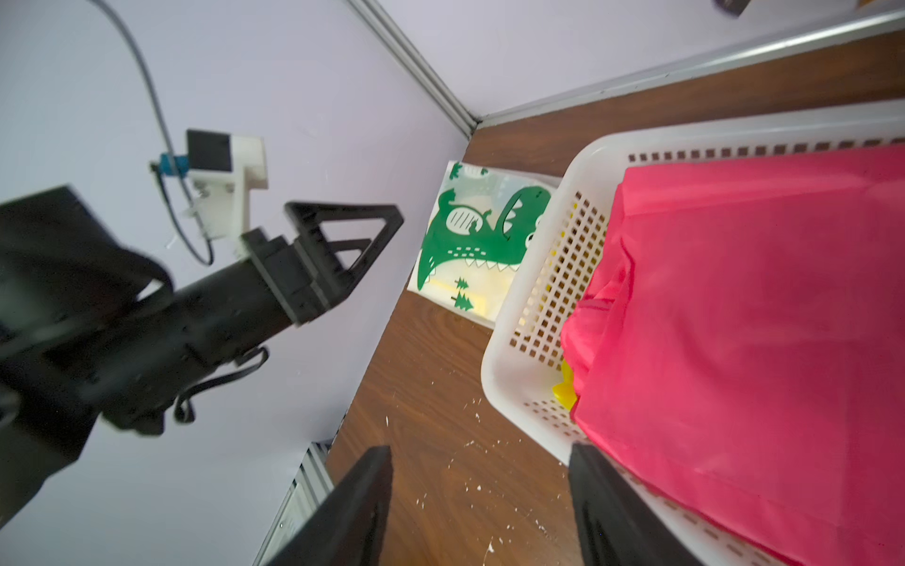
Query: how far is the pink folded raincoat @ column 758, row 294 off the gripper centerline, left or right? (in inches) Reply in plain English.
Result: Roughly 7.1 inches right for the pink folded raincoat @ column 758, row 294.
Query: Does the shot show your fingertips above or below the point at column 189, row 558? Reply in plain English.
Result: In the shot, the fingertips are above the point at column 189, row 558.
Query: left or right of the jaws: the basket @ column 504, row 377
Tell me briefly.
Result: Right, as far as I can tell.
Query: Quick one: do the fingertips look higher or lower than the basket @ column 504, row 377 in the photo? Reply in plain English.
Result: The fingertips are lower in the photo.
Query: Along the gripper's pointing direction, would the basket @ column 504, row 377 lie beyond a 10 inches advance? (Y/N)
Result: N
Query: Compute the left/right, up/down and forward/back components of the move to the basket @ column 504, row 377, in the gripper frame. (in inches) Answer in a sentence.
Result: In the gripper's frame, the offset from the fingertips to the basket @ column 504, row 377 is 1.4 inches right, 4.8 inches down and 6.8 inches forward.
